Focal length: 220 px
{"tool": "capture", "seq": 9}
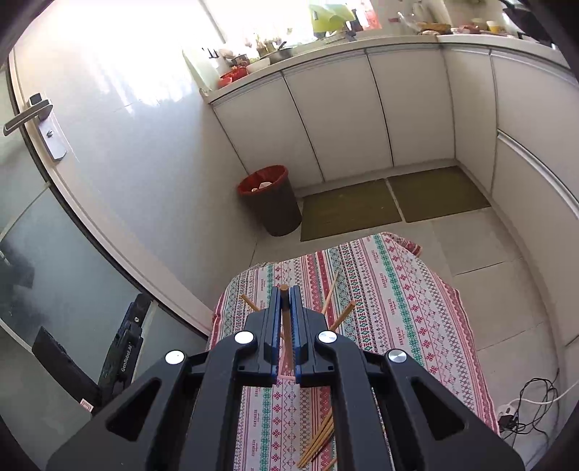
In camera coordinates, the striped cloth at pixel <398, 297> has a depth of 44.3 centimetres.
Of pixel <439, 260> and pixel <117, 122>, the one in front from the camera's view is pixel <117, 122>.
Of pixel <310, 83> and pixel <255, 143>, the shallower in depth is pixel <310, 83>.
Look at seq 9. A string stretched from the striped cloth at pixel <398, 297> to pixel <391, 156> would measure 89.9 centimetres.
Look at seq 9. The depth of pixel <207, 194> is 88.2 centimetres.
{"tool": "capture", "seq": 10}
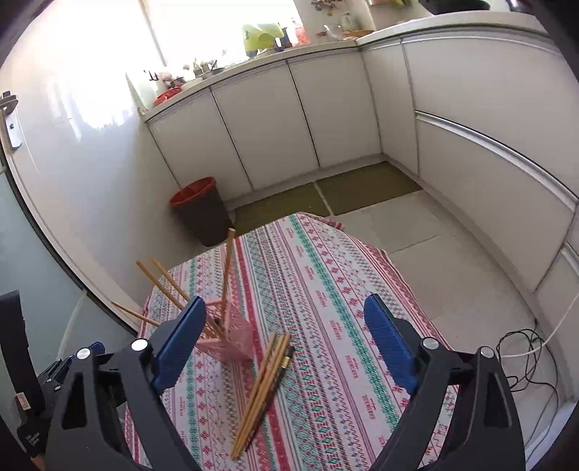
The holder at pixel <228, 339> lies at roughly 29.0 centimetres from the camera.
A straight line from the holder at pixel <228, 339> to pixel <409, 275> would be 62.3 centimetres long.
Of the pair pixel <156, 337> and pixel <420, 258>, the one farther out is pixel <420, 258>.
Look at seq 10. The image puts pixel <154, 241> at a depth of 85.2 centimetres.
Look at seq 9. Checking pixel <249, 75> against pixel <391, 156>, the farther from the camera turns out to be pixel <391, 156>.
